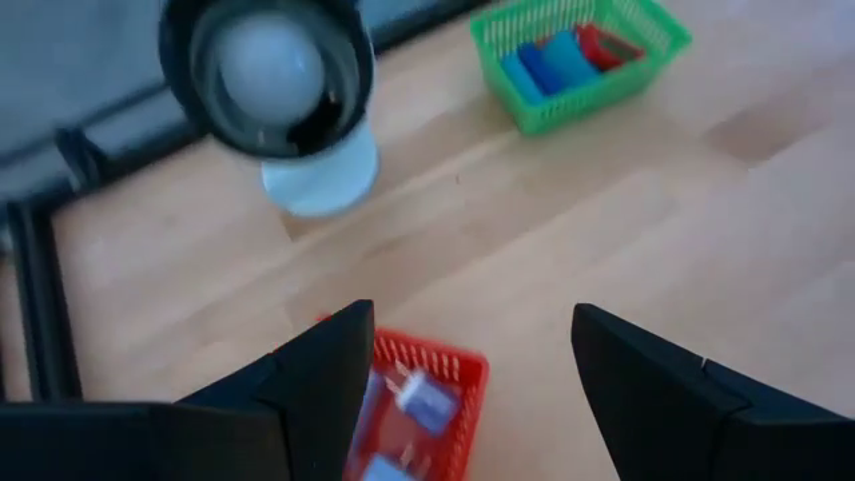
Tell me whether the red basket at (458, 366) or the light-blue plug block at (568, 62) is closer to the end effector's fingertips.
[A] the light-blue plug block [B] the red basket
[B] the red basket
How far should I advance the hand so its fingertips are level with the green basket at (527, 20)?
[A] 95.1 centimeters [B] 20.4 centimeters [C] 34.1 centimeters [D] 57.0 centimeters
[C] 34.1 centimeters
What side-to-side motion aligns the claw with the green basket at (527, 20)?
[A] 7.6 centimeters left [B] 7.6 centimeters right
[B] 7.6 centimeters right
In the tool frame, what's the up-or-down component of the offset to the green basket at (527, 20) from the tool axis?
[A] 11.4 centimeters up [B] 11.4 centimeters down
[A] 11.4 centimeters up
